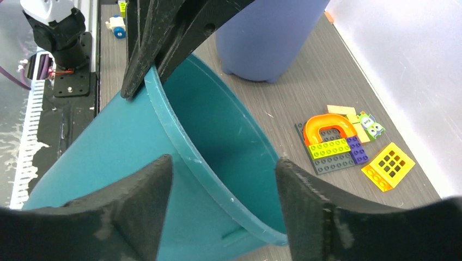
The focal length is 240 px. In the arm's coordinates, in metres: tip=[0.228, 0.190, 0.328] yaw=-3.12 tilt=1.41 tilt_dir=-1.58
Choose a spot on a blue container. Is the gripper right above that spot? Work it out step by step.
Blue container: pixel (223, 155)
Where the gripper would land: (193, 232)
Error right in the picture ≈ 0.028 m
Error up in the picture ≈ 0.085 m
Picture right, in the arm's axes = (cos(yaw), sin(yaw)) = (cos(-3.12), sin(-3.12)) = (-1.000, -0.022)
Picture up, in the arm's axes = (-sin(yaw), cos(yaw)) = (0.022, -1.000)
Move = error right × picture right + error up × picture up = 0.028 × (-1.000, -0.022) + 0.085 × (0.022, -1.000) = (-0.026, -0.086) m
Target = tip + move = (0.228, 0.190) + (-0.026, -0.086) = (0.202, 0.104) m
Distance to move = √((-0.026)² + (-0.086)²) = 0.090 m
Lined up (within 0.02 m)? 0.090 ≥ 0.02, so no
